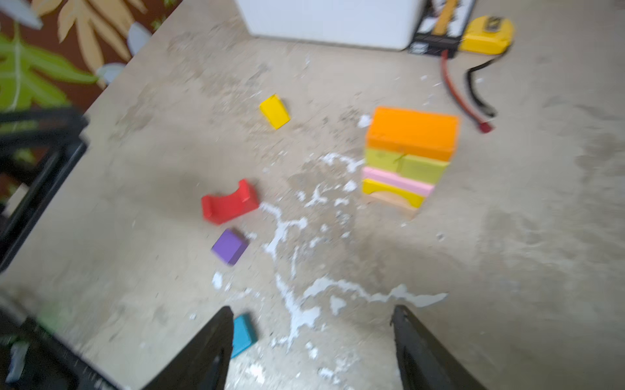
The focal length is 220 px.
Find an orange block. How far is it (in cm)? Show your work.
Pixel: (407, 132)
Endpoints: (408, 154), (416, 111)
Apparent span = sqrt((416 - 408)^2 + (154 - 111)^2) = 44 px
Physical span: about 3.1 cm
Depth = focal length * physical span / apparent span = 220 * 3.1 / 44 = 15.5 cm
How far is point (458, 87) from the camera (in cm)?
30.6
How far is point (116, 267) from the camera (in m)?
0.293
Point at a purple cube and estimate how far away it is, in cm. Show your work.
Pixel: (229, 248)
Endpoints: (218, 239), (241, 255)
Apparent span = sqrt((241 - 218)^2 + (255 - 239)^2) = 28 px
Physical span: about 3.3 cm
Depth = focal length * physical span / apparent span = 220 * 3.3 / 28 = 25.9 cm
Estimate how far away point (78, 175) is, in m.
0.380
